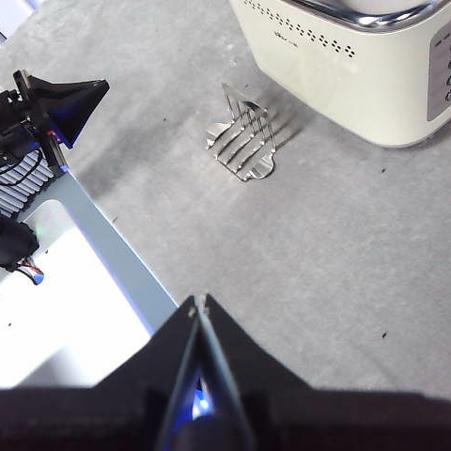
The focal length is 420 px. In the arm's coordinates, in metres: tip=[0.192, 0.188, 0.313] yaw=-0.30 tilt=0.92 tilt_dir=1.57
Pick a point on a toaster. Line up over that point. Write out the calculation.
Toaster: pixel (363, 66)
Where the gripper would land: (320, 411)
Error right in the image ≈ 0.078 m
Error up in the image ≈ 0.235 m
Image right, in the arm's axes = (cos(yaw), sin(yaw)) = (cos(-0.30), sin(-0.30)) = (0.955, -0.296)
Image up, in the arm's axes = (-sin(yaw), cos(yaw)) = (0.296, 0.955)
Move = error right * image right + error up * image up = 0.078 * (0.955, -0.296) + 0.235 * (0.296, 0.955) = (0.144, 0.201) m
Goal = tip + move = (0.192, 0.188) + (0.144, 0.201) = (0.336, 0.389) m
Length of the move = sqrt(0.144^2 + 0.201^2) = 0.247 m
Lined up before moving (within 0.02 m)? 0.247 >= 0.02, so no
